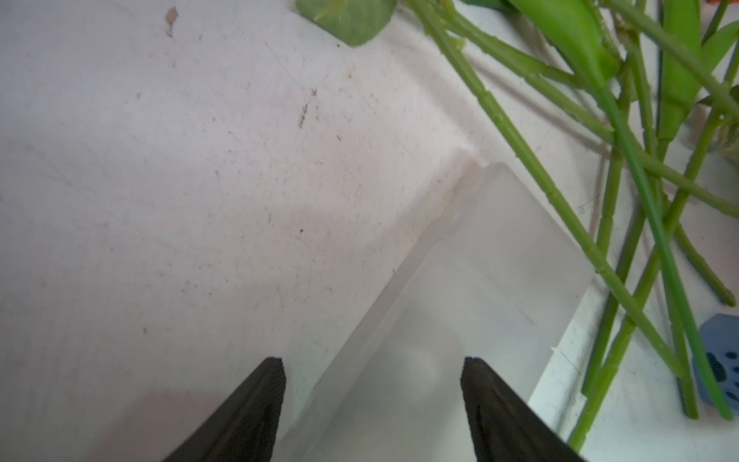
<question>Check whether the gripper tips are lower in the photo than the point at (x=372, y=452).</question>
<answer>no</answer>
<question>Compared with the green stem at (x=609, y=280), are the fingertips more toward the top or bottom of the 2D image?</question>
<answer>bottom</answer>
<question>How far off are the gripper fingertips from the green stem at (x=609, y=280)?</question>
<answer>about 12 centimeters</answer>
